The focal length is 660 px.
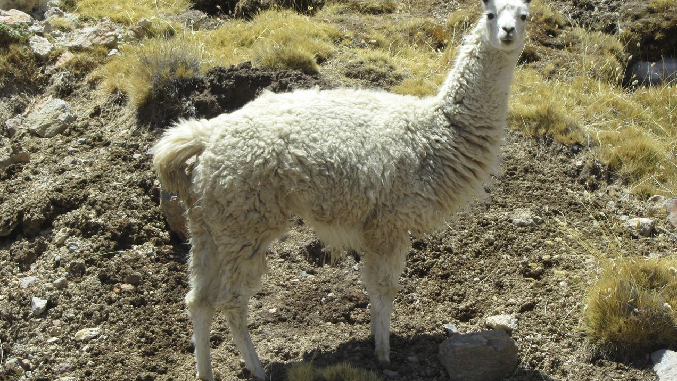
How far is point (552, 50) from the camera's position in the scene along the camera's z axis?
10.5 metres

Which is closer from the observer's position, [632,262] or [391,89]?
[632,262]

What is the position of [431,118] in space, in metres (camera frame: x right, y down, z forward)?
(0.83, -0.64, 5.87)

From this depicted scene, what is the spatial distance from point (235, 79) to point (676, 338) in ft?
18.8

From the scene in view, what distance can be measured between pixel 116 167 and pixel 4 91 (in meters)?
2.57

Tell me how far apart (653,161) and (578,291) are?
259 centimetres

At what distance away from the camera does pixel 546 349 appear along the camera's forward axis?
19.2 feet

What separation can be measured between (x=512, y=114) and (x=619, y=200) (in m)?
1.82

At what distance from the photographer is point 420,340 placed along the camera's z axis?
20.4 ft

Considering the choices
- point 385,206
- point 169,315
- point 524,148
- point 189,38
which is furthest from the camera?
point 189,38

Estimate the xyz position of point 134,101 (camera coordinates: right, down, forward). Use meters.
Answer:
(-2.61, -1.14, 8.52)

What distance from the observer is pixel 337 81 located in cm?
914

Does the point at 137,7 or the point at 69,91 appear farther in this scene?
the point at 137,7

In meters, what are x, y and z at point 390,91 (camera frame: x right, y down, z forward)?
(0.72, -1.37, 9.09)

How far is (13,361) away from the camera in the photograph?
6.26 m

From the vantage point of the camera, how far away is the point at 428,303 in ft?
21.9

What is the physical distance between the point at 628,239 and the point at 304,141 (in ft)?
12.2

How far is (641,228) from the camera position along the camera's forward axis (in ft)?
23.2

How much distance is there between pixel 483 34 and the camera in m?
5.74

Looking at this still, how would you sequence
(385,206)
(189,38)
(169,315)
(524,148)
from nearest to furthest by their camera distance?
(385,206), (169,315), (524,148), (189,38)

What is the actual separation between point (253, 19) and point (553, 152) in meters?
5.58

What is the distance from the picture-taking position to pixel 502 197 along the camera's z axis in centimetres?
769

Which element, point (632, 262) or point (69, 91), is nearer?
point (632, 262)
